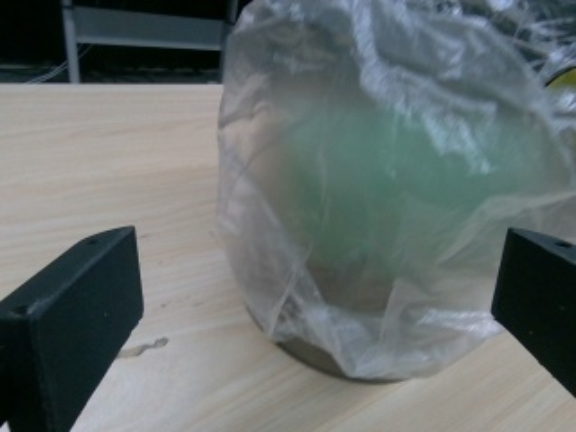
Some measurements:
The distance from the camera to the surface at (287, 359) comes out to 21 centimetres.
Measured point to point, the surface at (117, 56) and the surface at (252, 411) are 239 centimetres apart.
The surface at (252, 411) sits 18 centimetres from the camera.
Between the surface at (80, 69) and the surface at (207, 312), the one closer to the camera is the surface at (207, 312).
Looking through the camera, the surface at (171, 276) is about 24 centimetres away.
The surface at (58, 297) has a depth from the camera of 6 centimetres.
